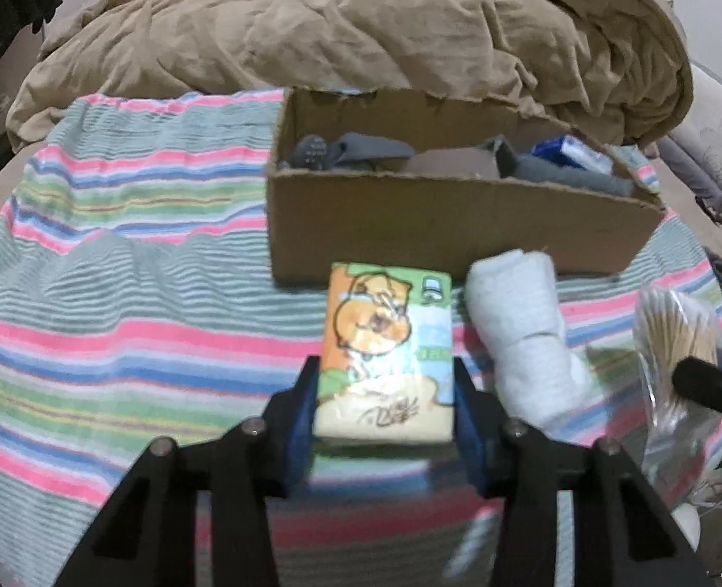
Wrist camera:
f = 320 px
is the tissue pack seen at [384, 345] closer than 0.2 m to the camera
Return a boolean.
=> true
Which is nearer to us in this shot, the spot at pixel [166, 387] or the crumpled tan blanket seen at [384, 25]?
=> the spot at pixel [166, 387]
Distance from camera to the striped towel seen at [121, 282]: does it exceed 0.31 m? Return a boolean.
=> false
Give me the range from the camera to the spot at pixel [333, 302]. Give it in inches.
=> 4.5 in
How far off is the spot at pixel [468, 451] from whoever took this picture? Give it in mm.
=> 79 mm
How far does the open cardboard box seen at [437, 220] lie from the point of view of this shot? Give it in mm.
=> 131 mm
